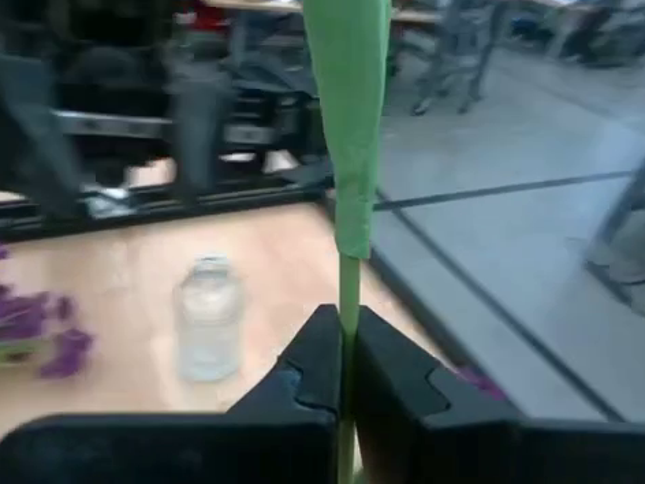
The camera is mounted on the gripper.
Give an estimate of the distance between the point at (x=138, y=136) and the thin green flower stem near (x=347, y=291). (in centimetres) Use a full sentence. The distance from the point at (x=138, y=136) to the thin green flower stem near (x=347, y=291) is 17.2 cm.
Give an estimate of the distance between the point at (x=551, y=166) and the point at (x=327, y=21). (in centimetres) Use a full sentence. The distance from the point at (x=551, y=166) to the point at (x=327, y=21) is 359.2 cm.
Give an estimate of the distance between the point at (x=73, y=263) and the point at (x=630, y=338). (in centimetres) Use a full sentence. The distance from the point at (x=73, y=263) to the point at (x=630, y=338) is 214.9 cm.
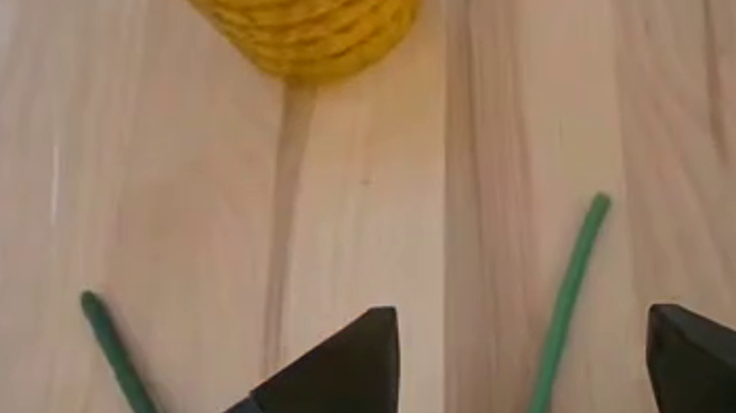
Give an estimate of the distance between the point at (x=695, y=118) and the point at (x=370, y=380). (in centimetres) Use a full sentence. The distance from the point at (x=695, y=118) to the point at (x=370, y=380) is 12.6 cm.
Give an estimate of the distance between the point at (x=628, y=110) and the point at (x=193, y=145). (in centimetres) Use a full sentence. The distance from the point at (x=628, y=110) to the point at (x=193, y=145) is 12.2 cm.
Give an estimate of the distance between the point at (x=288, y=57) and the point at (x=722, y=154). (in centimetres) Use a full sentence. The distance from the point at (x=288, y=57) to the point at (x=722, y=154) is 11.6 cm.
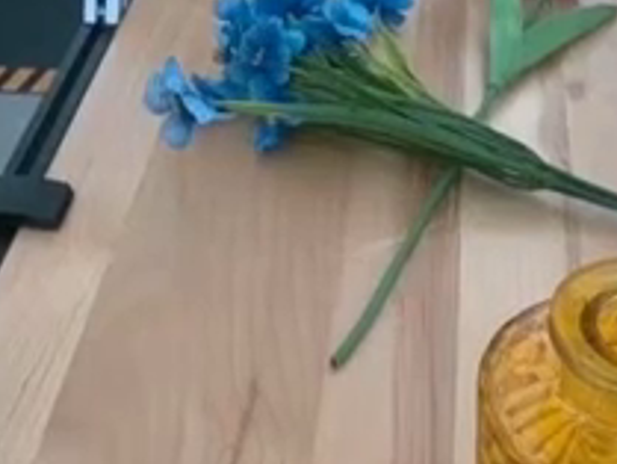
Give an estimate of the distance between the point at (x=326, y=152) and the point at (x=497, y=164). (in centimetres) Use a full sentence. The distance from the point at (x=326, y=152) to the point at (x=497, y=164) is 7.8 cm.
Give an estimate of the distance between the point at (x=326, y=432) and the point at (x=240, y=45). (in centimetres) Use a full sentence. The distance from the point at (x=326, y=432) to the point at (x=240, y=45) is 18.9 cm.
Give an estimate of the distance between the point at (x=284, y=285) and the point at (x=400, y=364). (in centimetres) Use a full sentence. The distance from the point at (x=284, y=285) to the point at (x=400, y=364) is 5.9 cm.
